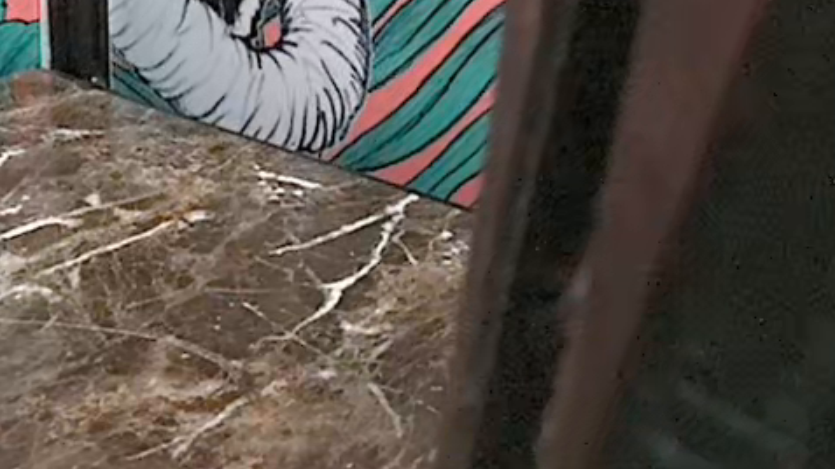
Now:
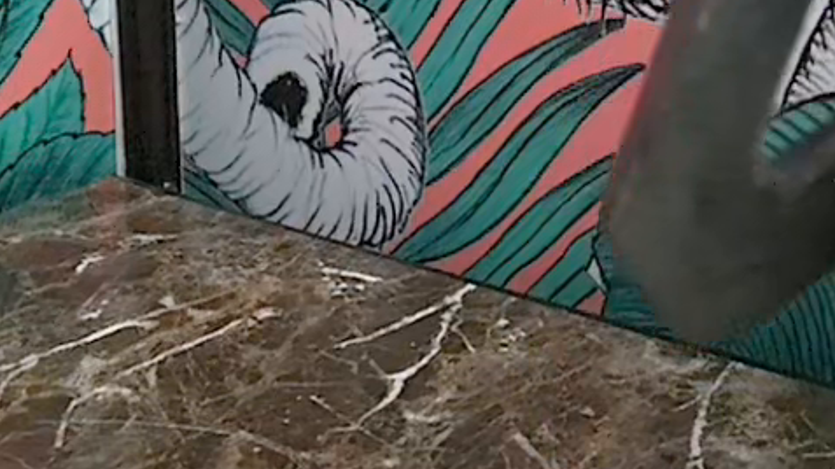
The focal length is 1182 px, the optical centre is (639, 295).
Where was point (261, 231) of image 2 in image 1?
[194, 132]
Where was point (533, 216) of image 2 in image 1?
[480, 127]
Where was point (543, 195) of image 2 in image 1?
[491, 106]
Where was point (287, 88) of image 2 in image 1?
out of view
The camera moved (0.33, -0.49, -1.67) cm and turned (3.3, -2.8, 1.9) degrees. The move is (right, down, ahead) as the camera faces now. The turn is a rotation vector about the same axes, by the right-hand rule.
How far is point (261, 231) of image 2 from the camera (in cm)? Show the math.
In image 1: (194, 132)
Lens distortion: small, but non-square pixels can throw off triangulation
Depth by eye ~ 78.6 cm
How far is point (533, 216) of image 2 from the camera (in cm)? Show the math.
In image 1: (480, 127)
Lens distortion: small, but non-square pixels can throw off triangulation
Depth by eye ~ 81.9 cm
